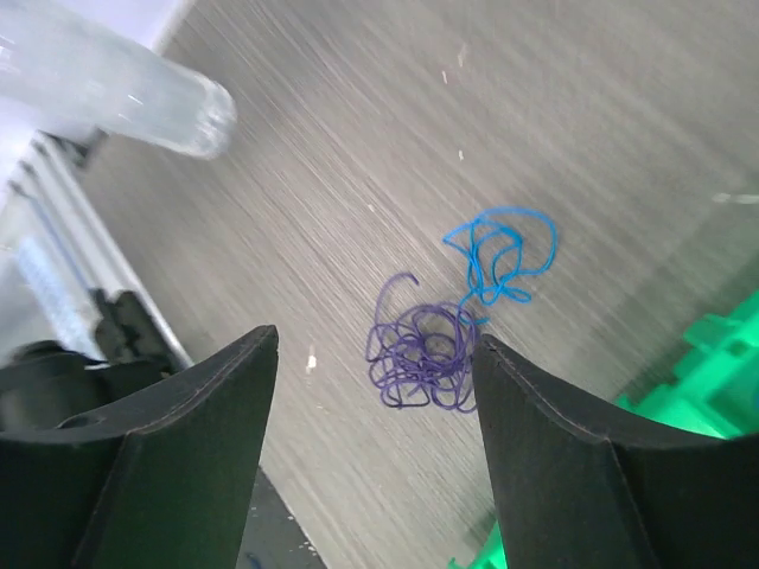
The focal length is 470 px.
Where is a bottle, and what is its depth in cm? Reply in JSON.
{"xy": [67, 65], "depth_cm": 27.4}
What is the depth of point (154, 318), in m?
0.431
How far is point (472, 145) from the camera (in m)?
0.305
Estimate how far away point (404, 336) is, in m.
0.327
